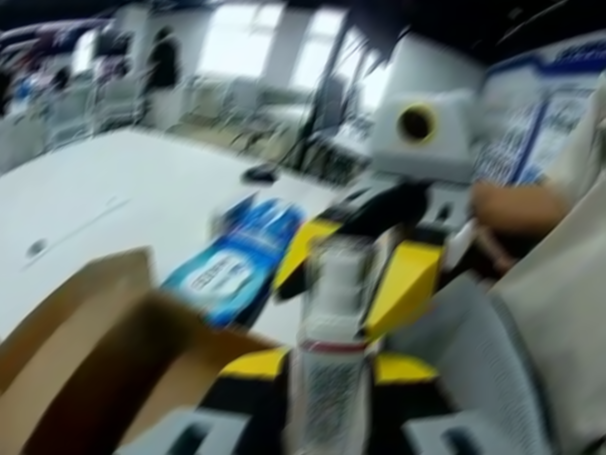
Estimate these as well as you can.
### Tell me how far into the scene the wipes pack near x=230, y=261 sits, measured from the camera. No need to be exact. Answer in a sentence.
Seen from the camera, the wipes pack near x=230, y=261 lies at a depth of 37 centimeters.

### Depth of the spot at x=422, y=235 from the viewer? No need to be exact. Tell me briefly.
The depth of the spot at x=422, y=235 is 12 centimeters.

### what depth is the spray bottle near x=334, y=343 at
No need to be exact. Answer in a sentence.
The spray bottle near x=334, y=343 appears at a camera distance of 9 centimeters.

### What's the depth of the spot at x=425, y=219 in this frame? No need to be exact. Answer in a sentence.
Relative to the camera, the spot at x=425, y=219 sits at a depth of 13 centimeters.

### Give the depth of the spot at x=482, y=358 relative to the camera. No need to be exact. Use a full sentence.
The camera's distance to the spot at x=482, y=358 comes out to 22 centimeters.

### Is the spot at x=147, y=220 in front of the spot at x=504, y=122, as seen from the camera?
Yep.

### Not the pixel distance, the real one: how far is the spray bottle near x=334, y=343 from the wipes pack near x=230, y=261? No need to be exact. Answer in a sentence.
The Euclidean distance from the spray bottle near x=334, y=343 to the wipes pack near x=230, y=261 measures 30 centimeters.

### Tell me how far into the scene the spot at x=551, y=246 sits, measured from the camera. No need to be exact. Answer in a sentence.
From where the picture was taken, the spot at x=551, y=246 is about 19 centimeters away.

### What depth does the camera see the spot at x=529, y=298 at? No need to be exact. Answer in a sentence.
In camera coordinates, the spot at x=529, y=298 has a depth of 19 centimeters.

